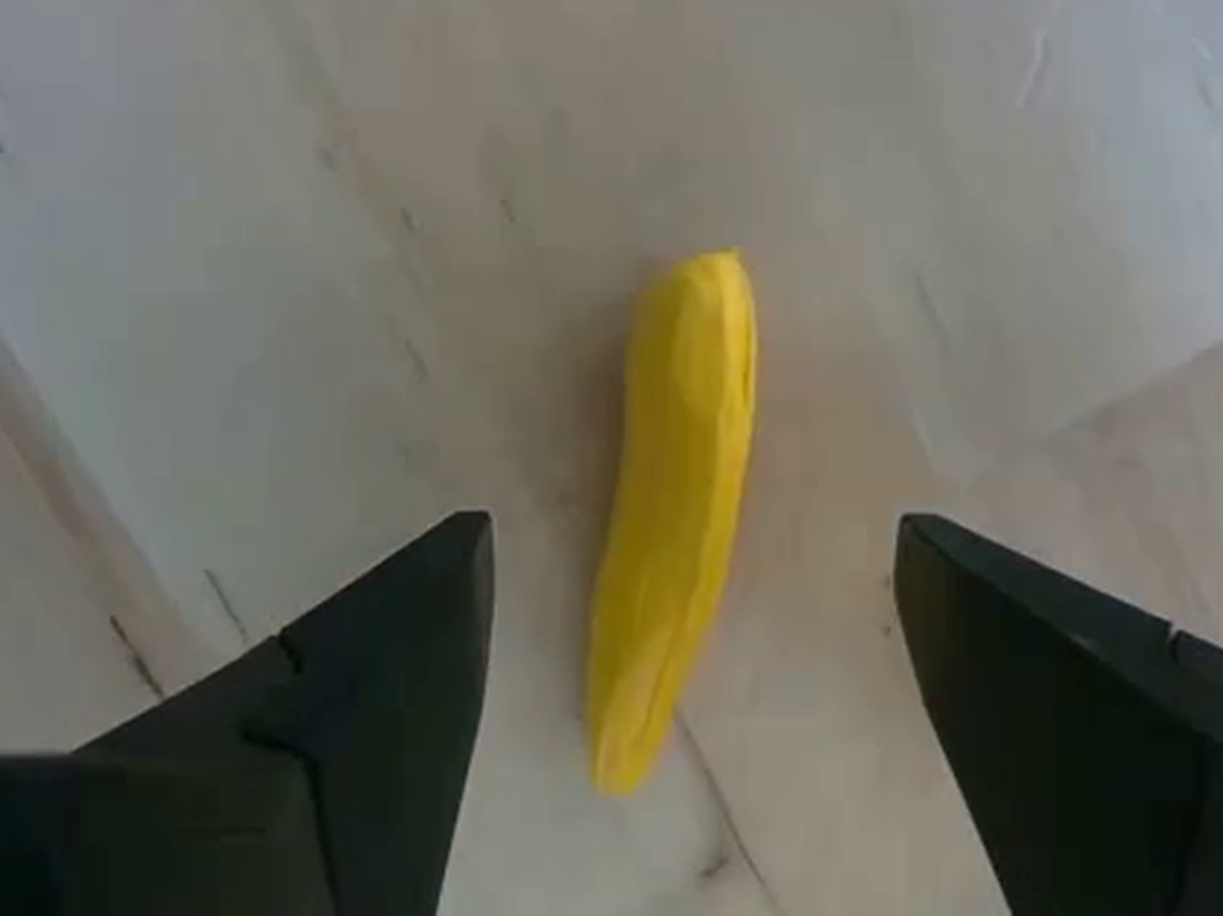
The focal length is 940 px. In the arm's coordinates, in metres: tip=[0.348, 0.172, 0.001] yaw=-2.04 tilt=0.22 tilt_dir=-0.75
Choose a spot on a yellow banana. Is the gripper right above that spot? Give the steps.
Yellow banana: pixel (689, 353)
Where the gripper would land: (721, 554)
Error right in the picture ~ -0.004 m
Error up in the picture ~ 0.024 m
Picture right, in the arm's axes = (cos(yaw), sin(yaw)) = (cos(-2.04), sin(-2.04)) = (-0.452, -0.892)
Picture up, in the arm's axes = (-sin(yaw), cos(yaw)) = (0.892, -0.452)
Move = error right * picture right + error up * picture up = -0.004 * (-0.452, -0.892) + 0.024 * (0.892, -0.452) = (0.023, -0.007) m
Goal = tip + move = (0.348, 0.172) + (0.023, -0.007) = (0.371, 0.165) m
Distance to move = sqrt(0.023**2 + (-0.007)**2) = 0.024 m
Lined up (within 0.02 m)? 0.024 >= 0.02, so no
